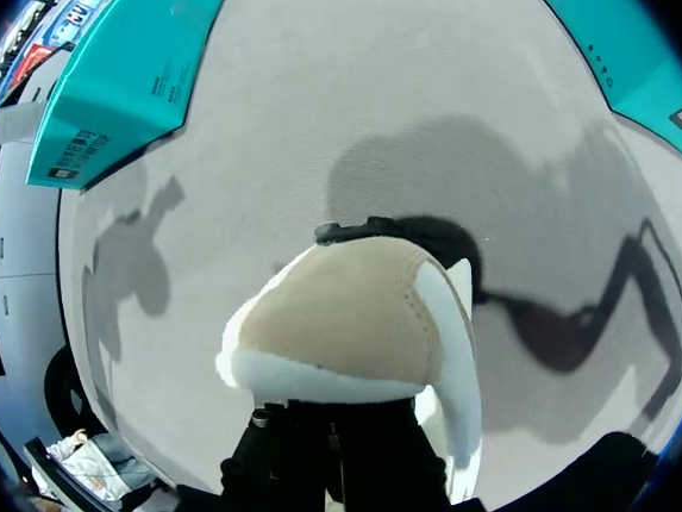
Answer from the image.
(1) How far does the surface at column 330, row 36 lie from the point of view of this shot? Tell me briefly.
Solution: Maybe 15.2 cm.
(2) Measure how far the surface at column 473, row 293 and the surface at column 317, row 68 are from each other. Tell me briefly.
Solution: Around 19.5 cm, point to point.
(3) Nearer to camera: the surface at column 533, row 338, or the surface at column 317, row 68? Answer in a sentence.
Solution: I'd say the surface at column 533, row 338.
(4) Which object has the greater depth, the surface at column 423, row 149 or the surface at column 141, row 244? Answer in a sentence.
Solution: The surface at column 141, row 244 is the farther one.
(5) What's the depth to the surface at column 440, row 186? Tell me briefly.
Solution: Depth: 14.0 cm.
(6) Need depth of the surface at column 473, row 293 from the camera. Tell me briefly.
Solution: Roughly 13.6 cm.
